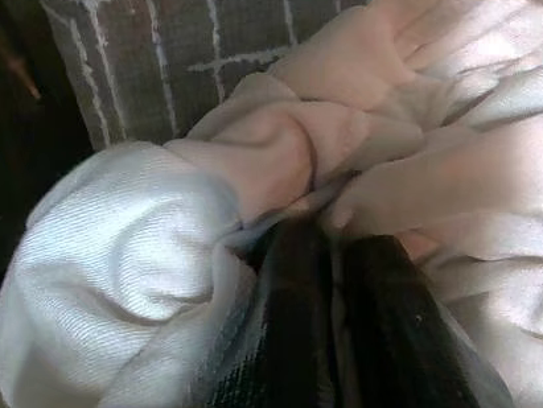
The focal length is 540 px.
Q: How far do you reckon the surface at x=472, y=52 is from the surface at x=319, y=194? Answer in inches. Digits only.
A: 1.9
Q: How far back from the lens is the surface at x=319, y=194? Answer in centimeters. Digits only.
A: 9.6
